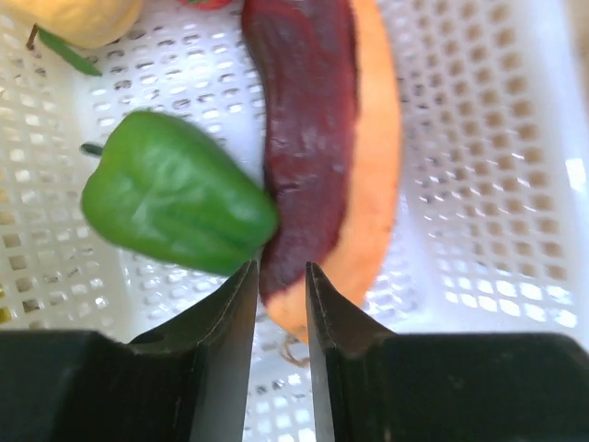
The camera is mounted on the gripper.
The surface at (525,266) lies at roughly 6.7 inches from the camera.
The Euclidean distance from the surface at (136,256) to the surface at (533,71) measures 8.9 inches.
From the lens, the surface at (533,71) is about 5.7 inches away.
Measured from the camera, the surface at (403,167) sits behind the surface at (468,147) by 2.0 inches.
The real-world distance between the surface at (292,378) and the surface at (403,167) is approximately 6.2 inches.
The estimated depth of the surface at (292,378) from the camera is 9.4 inches.
